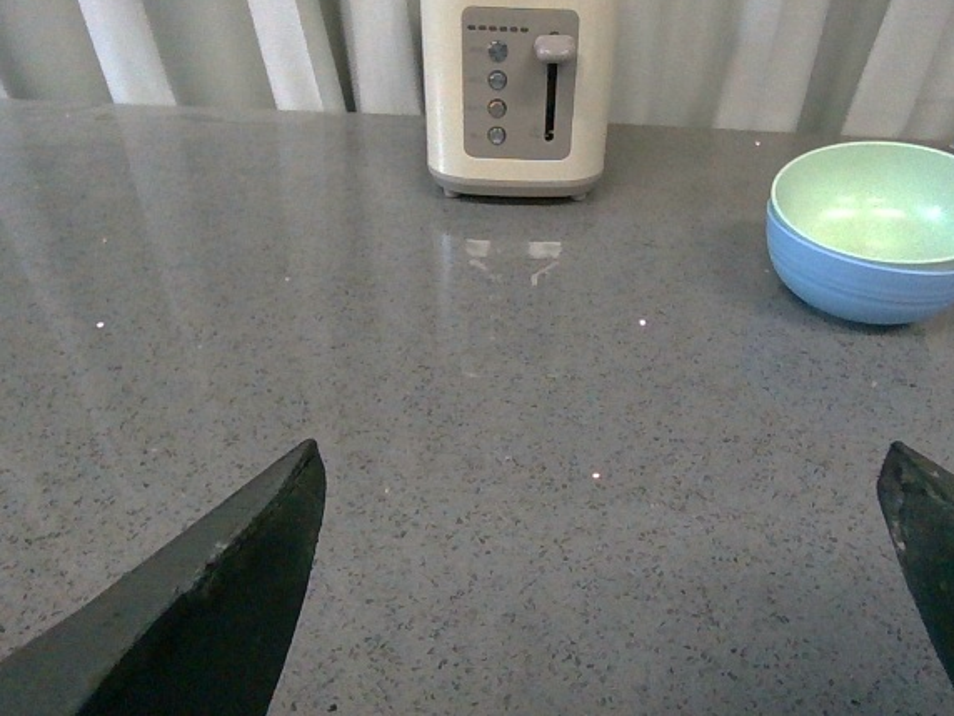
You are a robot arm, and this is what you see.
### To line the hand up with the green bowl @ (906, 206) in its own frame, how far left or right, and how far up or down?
245 mm right, then 85 mm down

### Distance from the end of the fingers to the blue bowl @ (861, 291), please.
approximately 346 mm

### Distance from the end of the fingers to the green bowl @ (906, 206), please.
approximately 436 mm

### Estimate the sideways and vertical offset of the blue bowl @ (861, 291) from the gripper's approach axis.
186 mm right, then 109 mm down

